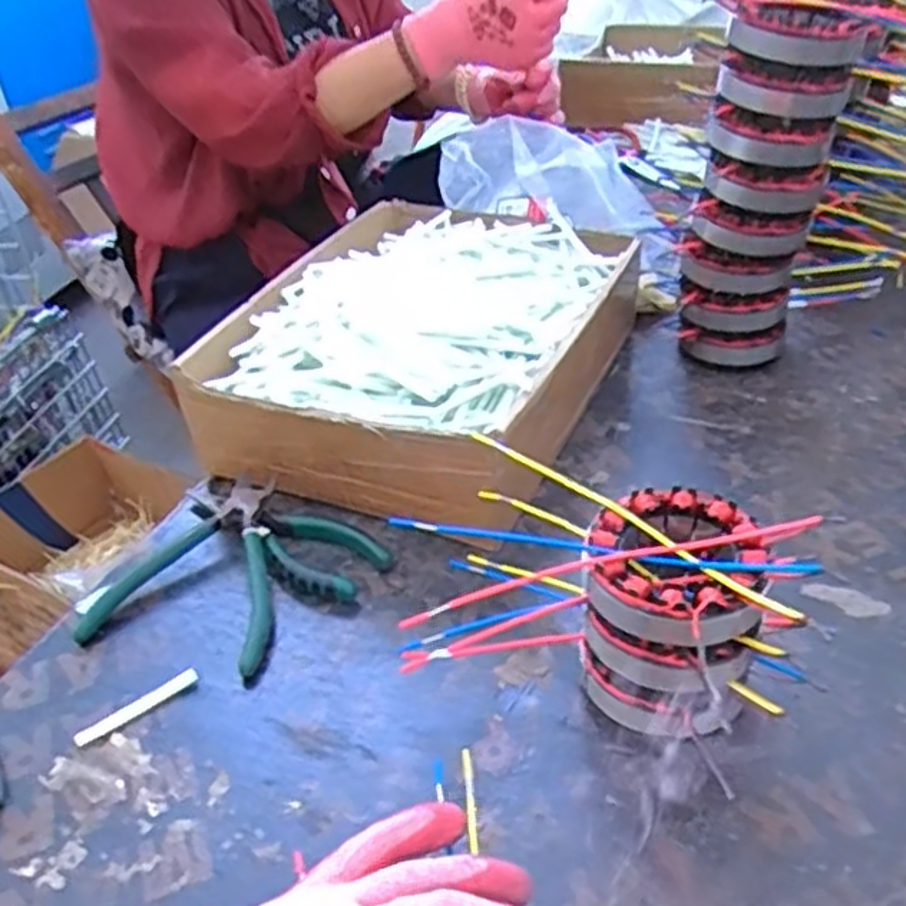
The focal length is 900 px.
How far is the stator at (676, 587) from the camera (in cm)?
43.6
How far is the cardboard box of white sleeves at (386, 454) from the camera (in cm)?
69.1
